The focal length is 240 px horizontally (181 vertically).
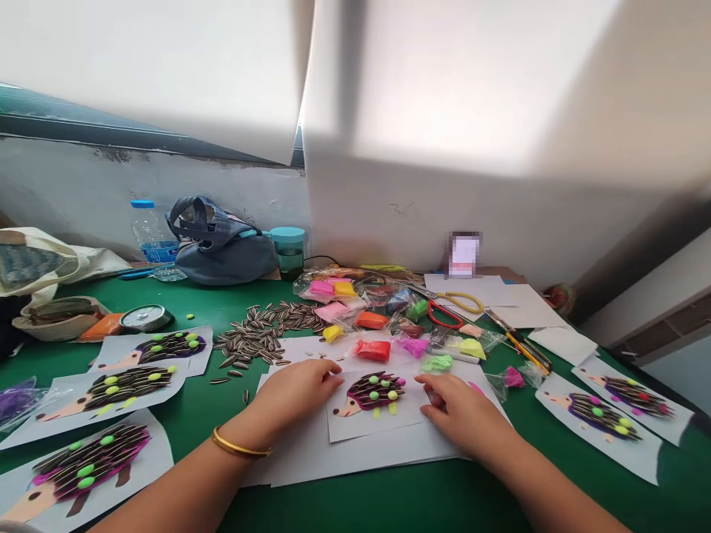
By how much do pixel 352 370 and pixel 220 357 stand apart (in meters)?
0.221

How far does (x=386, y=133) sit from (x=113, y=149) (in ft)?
1.641

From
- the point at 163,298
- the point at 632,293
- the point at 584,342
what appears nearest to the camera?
the point at 584,342

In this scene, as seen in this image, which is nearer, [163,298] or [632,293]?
[163,298]

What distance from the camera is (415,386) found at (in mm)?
357

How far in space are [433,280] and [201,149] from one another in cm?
62.7

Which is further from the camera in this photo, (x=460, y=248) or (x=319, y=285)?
(x=460, y=248)

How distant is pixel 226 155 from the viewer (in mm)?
494

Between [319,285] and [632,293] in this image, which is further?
[632,293]

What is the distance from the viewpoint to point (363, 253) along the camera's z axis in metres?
0.673

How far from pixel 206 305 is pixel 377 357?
37.7 cm

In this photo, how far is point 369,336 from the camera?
1.472ft

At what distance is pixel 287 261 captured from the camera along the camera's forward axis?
59.1 centimetres

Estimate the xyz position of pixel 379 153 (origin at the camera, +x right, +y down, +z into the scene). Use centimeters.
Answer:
(5.0, -30.2, 47.9)

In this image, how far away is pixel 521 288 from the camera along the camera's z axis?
0.575 m

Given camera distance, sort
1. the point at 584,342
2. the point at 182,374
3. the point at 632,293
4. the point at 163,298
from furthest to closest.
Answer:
1. the point at 632,293
2. the point at 163,298
3. the point at 584,342
4. the point at 182,374

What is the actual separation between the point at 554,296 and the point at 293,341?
0.868 metres

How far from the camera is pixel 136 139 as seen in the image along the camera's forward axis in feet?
1.547

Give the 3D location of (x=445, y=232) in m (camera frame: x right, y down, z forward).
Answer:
(0.239, -0.120, 0.604)

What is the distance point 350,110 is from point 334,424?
653mm

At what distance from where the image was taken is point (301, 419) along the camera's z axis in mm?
267

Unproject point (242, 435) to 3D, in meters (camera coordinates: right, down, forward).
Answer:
(-0.110, 0.221, 0.242)

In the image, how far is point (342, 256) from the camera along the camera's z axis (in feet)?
2.247
